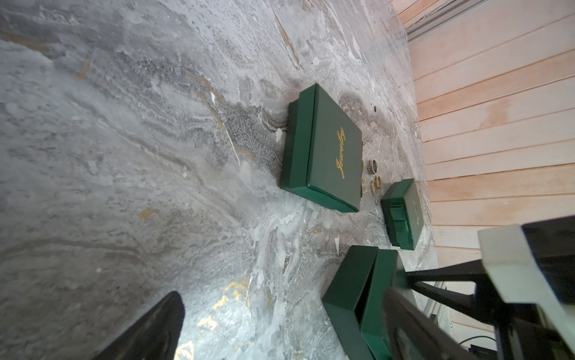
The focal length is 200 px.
how far is the flat green box at [324, 149] in front of gripper along the direction its pointing
(Unit: meters) A rough figure will do. -> Around 0.09m
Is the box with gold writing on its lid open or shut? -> The box with gold writing is shut.
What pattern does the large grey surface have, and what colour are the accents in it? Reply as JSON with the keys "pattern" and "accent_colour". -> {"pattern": "marbled", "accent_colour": "gold"}
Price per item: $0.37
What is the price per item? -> The price per item is $0.37.
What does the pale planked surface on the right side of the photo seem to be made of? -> It seems to be made of wood.
Please check if the fingers are aligned to the flat green box at [324, 149] within 0.03m. Reply YES or NO. -> NO
So how far away from us is the small green box at [401, 214] in this picture? (Unit: meters) A rough figure will do. -> Around 0.30m
